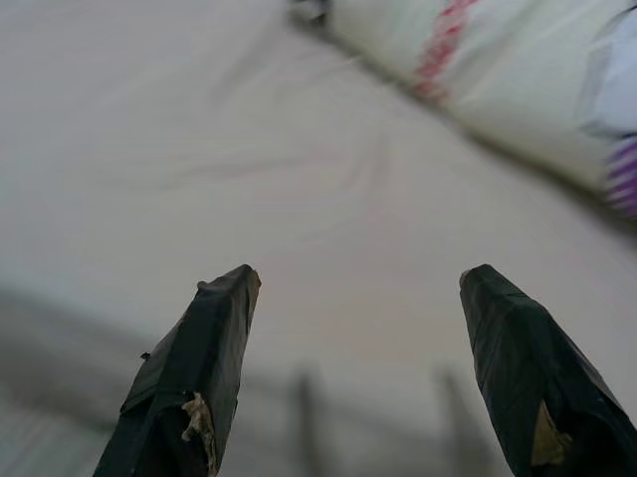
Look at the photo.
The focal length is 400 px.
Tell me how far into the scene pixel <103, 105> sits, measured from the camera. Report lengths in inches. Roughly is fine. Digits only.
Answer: 13
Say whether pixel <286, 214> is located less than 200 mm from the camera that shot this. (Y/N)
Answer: N
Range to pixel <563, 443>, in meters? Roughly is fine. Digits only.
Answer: 0.06
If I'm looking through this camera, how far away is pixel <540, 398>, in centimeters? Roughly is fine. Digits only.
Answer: 7
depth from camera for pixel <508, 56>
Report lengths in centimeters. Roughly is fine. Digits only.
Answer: 24
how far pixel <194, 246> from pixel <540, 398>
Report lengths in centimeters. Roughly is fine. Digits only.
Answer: 20
